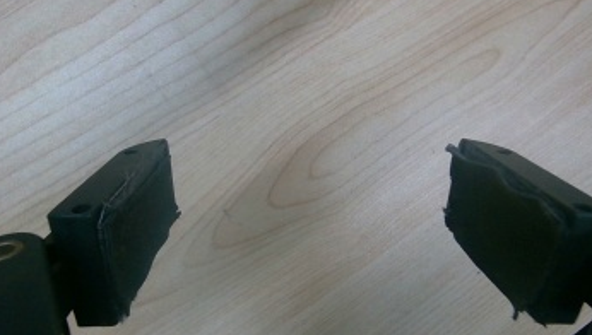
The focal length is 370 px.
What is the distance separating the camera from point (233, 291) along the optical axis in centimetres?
15.9

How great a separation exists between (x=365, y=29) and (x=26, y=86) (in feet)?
0.490

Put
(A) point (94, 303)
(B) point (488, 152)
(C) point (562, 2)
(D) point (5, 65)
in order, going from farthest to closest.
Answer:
(C) point (562, 2), (D) point (5, 65), (B) point (488, 152), (A) point (94, 303)

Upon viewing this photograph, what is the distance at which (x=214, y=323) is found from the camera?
0.517ft

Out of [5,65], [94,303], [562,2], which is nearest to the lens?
[94,303]

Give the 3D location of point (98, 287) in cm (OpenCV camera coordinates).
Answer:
(-3.9, 2.4, 7.2)

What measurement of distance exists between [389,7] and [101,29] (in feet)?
0.417

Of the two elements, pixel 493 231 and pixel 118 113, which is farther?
pixel 118 113

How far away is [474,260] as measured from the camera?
0.312ft

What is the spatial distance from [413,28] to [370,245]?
0.100 m

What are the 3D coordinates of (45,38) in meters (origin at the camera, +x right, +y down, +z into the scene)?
(-0.108, -0.056, 0.157)

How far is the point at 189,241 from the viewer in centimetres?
15.8

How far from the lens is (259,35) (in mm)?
164

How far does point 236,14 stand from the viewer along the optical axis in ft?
0.537

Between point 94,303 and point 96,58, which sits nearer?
point 94,303

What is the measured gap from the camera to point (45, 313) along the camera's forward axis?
5.4 centimetres

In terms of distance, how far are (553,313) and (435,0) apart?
144 mm

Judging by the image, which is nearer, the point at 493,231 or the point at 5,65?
the point at 493,231

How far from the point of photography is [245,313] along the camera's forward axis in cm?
15.9

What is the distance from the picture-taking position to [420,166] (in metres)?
0.168

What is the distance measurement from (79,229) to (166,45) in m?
0.114

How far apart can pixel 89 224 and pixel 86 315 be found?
2.1 centimetres

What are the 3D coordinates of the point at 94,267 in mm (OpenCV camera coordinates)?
(-39, 19, 70)
